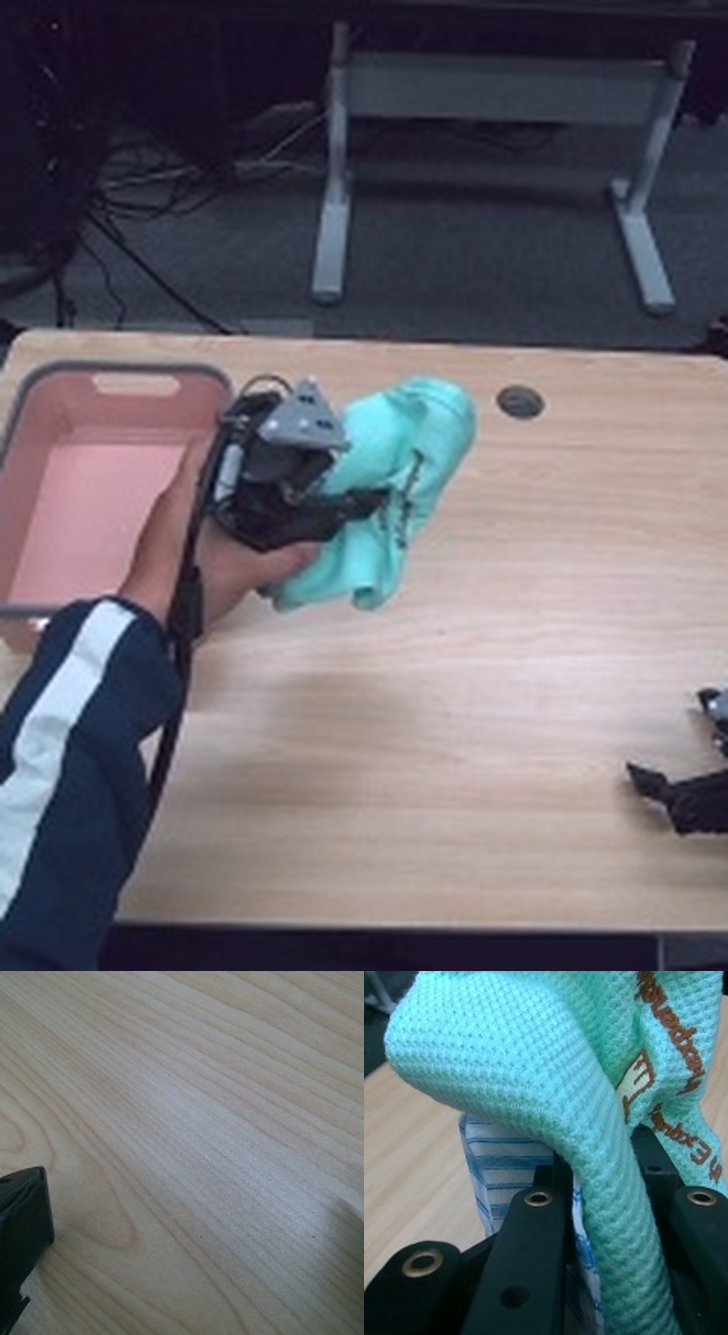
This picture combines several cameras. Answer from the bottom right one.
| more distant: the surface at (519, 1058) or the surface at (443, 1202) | surface at (443, 1202) |
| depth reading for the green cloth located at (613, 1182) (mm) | 71 |
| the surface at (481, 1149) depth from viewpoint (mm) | 104 |
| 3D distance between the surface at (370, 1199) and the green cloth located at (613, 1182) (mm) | 316 |
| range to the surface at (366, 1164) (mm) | 353 |
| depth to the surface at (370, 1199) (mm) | 329 |
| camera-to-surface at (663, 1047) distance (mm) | 90 |
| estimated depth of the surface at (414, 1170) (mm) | 340 |
